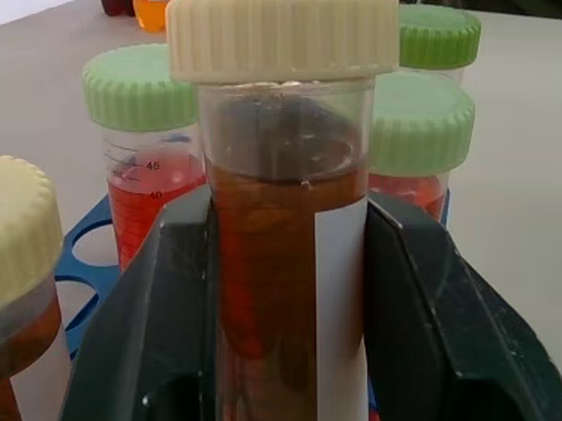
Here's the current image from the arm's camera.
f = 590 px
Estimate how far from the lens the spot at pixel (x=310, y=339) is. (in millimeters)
Roughly 87 mm.
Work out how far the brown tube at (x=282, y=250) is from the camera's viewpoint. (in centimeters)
Its depth is about 8.1 cm.
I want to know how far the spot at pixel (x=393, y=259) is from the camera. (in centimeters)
Approximately 7.9 cm.
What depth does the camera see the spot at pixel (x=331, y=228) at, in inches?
The camera is 3.2 in from the spot at pixel (x=331, y=228).
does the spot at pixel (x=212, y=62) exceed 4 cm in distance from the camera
Yes
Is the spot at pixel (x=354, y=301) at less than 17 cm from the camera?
Yes
